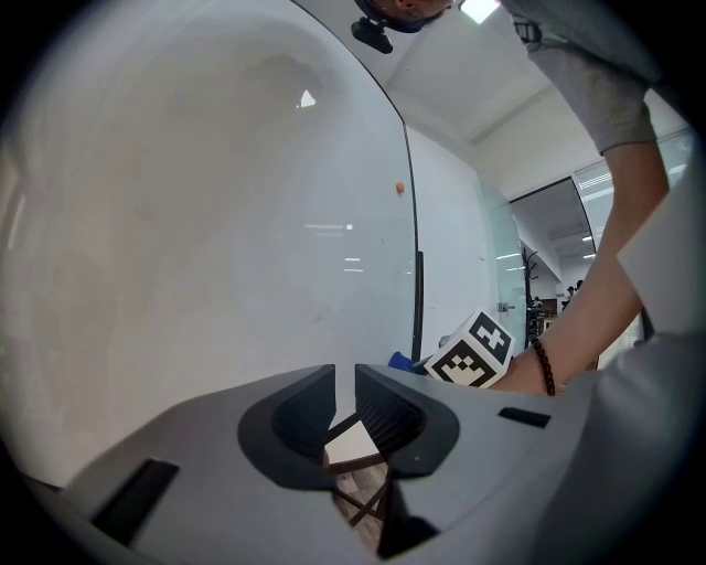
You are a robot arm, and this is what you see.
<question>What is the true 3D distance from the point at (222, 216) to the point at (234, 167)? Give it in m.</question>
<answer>0.047 m.</answer>
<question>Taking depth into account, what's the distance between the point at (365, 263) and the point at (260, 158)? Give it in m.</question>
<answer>0.187 m.</answer>
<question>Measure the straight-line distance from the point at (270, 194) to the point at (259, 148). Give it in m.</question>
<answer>0.050 m.</answer>
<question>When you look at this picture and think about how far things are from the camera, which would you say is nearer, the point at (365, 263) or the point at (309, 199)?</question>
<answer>The point at (309, 199).</answer>
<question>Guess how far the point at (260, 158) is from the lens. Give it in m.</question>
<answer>0.124 m.</answer>
